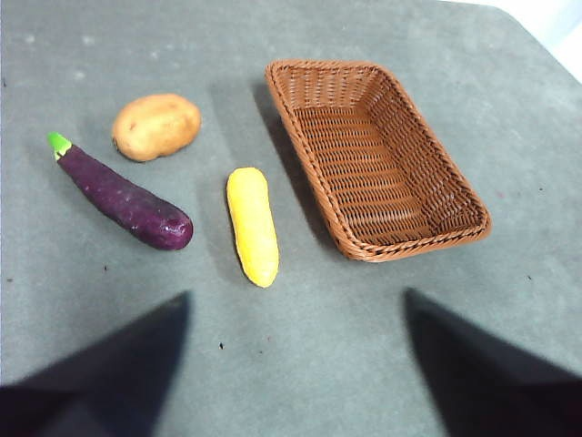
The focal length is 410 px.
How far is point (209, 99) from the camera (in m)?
0.53
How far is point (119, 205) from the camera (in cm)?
37.2
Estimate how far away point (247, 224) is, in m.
0.40
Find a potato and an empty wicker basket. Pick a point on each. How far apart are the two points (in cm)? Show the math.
Potato: pixel (156, 125), depth ≈ 41.7 cm
Empty wicker basket: pixel (460, 202), depth ≈ 47.5 cm
Difference in the image plane ≈ 33.7 cm
Depth difference = 47.5 − 41.7 = 5.8 cm
Total distance = √(difference in the image plane² + depth difference²) = √(33.7² + 5.8²) = 34.2 cm
